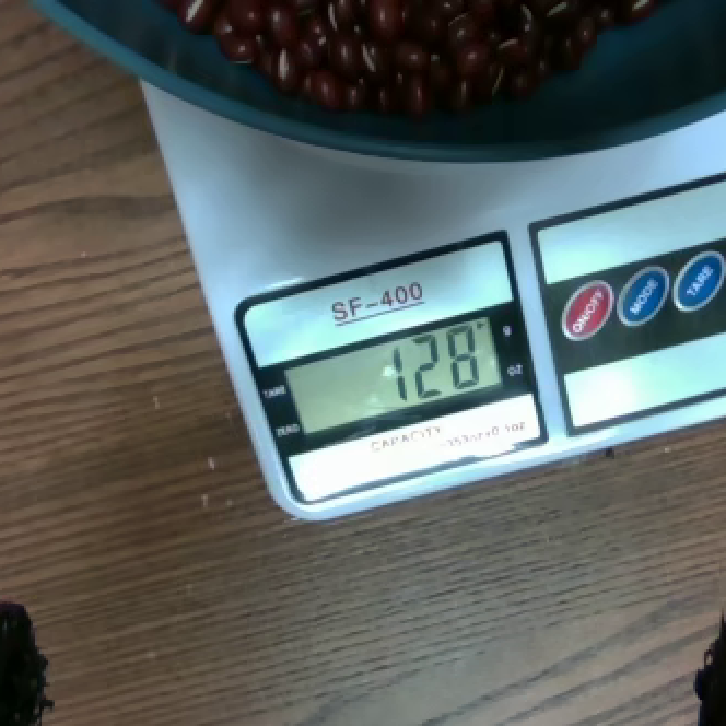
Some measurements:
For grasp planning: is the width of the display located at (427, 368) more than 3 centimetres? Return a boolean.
false
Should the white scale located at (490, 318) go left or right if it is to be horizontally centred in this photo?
left
